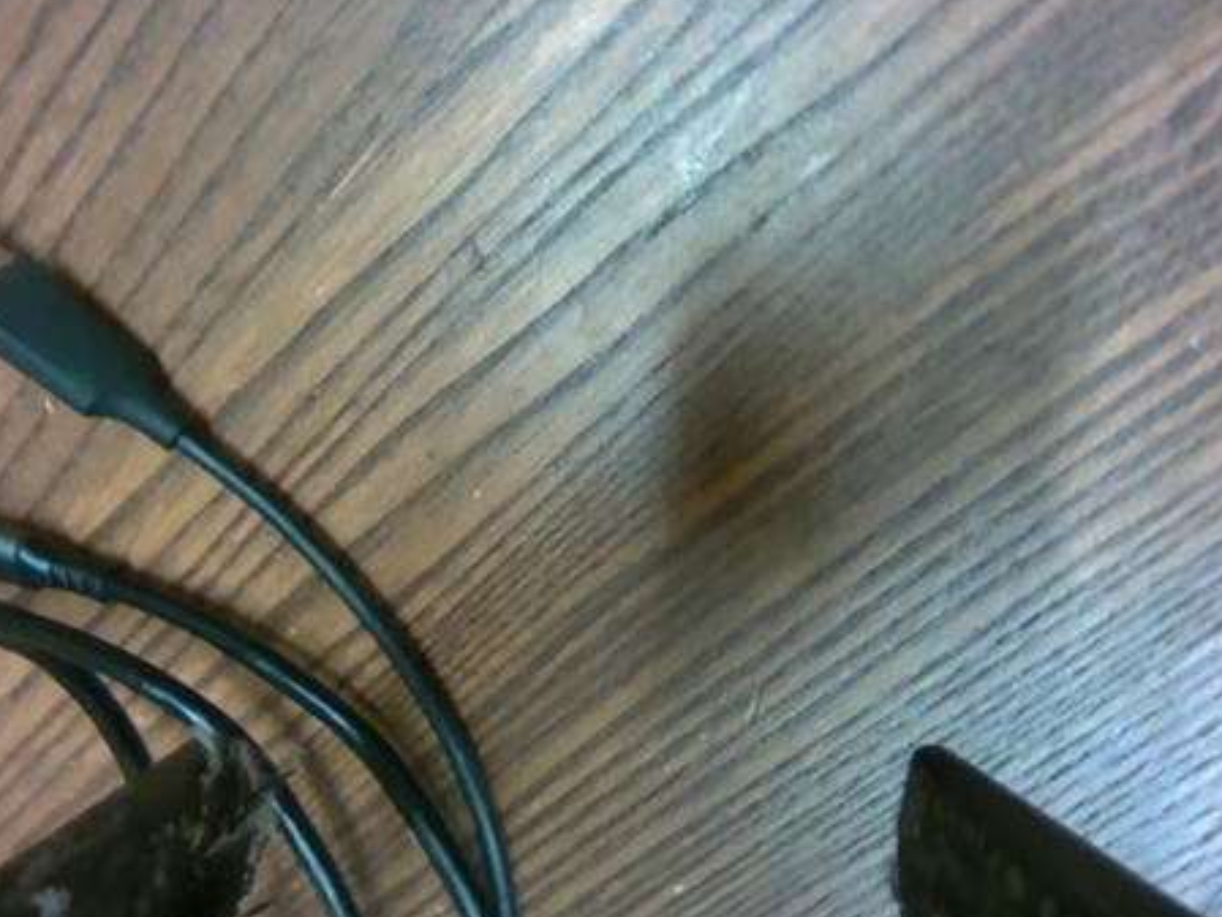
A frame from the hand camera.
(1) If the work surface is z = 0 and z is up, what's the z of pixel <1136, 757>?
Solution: Measured up from the work surface, pixel <1136, 757> is at 0.0 cm.
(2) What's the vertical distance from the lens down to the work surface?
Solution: The camera is 13.0 cm above the work surface.
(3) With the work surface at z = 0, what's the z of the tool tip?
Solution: The fingertips are 4.4 cm off the work surface.
